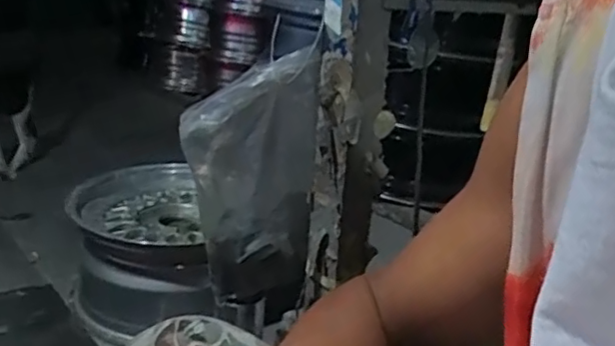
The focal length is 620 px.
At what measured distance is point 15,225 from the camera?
5.049 ft

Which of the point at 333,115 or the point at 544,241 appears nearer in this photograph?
the point at 544,241

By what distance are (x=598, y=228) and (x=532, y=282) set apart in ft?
0.258

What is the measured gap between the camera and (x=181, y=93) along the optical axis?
253.4 centimetres

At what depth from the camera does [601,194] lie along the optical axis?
7.56 inches

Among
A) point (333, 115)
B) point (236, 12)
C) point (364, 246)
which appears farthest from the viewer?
point (236, 12)

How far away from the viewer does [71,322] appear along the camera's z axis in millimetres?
1197

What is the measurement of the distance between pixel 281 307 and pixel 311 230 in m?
0.456

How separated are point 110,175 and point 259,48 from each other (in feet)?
2.805

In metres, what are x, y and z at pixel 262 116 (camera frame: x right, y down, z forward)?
(-0.050, -0.063, 0.692)

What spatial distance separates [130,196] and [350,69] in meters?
0.883

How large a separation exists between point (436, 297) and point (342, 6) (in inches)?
14.61

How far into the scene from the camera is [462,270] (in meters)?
0.322

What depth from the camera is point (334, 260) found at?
0.709 metres

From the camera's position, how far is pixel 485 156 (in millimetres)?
307

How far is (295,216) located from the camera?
743mm

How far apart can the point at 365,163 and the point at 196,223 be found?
69.3 centimetres

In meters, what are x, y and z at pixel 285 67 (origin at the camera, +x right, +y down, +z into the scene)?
(-0.024, -0.112, 0.664)

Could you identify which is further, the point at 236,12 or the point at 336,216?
the point at 236,12

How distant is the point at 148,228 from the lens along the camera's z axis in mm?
1255

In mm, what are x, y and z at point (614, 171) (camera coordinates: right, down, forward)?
(92, 0, 187)

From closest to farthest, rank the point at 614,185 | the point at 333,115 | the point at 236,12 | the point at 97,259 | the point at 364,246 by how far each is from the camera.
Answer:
the point at 614,185 → the point at 333,115 → the point at 364,246 → the point at 97,259 → the point at 236,12

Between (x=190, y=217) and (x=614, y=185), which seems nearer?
(x=614, y=185)
